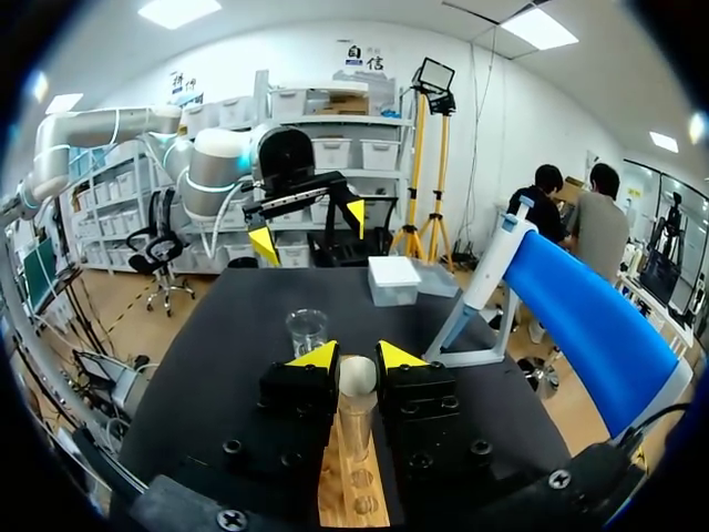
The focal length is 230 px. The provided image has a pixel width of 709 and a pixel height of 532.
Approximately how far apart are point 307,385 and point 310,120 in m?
1.764

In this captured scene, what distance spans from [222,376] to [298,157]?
1.198ft

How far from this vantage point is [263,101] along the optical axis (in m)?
1.346

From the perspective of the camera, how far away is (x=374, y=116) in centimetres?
145.8

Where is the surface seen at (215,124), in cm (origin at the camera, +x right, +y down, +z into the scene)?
(-119.7, -112.7, 143.4)

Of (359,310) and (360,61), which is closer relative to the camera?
(359,310)

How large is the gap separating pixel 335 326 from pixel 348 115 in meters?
1.524

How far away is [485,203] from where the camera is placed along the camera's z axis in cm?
233.7

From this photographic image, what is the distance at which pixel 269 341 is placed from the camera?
1.335ft

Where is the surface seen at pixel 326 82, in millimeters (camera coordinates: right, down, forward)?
(-249, -1339, 1382)

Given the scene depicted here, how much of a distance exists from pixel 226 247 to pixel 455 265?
2.325m

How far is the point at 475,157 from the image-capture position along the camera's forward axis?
6.927ft

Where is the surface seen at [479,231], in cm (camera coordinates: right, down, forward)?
(140.4, -34.1, 247.6)

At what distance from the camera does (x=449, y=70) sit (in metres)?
1.157

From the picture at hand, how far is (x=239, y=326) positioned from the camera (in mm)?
435

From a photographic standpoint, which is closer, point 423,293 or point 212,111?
point 423,293

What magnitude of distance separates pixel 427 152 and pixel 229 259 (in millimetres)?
2134

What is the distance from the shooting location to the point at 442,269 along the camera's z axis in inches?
24.27

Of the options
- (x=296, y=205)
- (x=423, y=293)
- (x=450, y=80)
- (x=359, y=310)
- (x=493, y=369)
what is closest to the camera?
(x=296, y=205)

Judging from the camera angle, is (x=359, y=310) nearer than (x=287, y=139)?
No

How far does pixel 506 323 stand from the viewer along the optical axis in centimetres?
31.8

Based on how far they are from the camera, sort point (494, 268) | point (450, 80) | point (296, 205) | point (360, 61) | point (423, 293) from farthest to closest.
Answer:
point (360, 61) → point (450, 80) → point (423, 293) → point (296, 205) → point (494, 268)

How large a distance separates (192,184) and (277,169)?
0.209 metres
